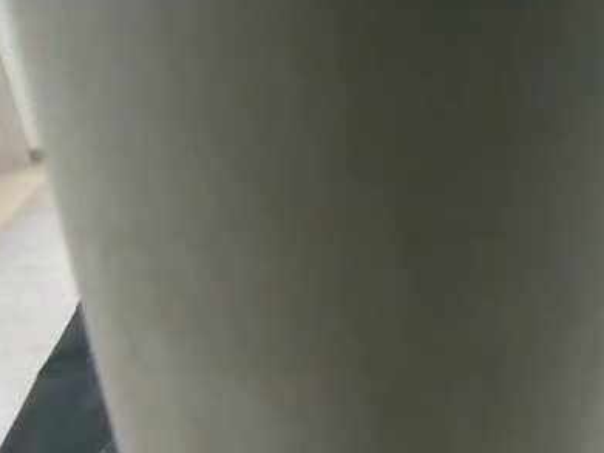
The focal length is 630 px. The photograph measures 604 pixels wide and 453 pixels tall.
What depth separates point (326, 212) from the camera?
4.1cm

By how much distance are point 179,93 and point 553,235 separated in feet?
0.09

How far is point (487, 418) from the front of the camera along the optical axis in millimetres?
47

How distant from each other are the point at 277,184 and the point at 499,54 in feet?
0.05

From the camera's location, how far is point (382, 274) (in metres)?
0.04

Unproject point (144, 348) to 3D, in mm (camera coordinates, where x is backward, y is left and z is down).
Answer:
(-48, 12, 9)

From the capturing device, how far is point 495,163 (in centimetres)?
4.0

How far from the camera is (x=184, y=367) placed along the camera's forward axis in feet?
0.15

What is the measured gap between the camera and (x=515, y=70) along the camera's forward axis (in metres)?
0.04

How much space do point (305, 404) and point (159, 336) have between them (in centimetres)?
1.2

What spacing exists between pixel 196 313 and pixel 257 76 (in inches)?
0.67

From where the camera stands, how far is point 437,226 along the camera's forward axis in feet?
0.14

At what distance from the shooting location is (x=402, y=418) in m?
0.05

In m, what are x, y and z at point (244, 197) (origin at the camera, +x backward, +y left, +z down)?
(-0.041, 0.004, -0.002)

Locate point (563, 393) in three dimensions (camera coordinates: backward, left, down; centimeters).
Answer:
(-4.7, -2.0, 1.3)

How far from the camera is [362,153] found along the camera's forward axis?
4.0 cm
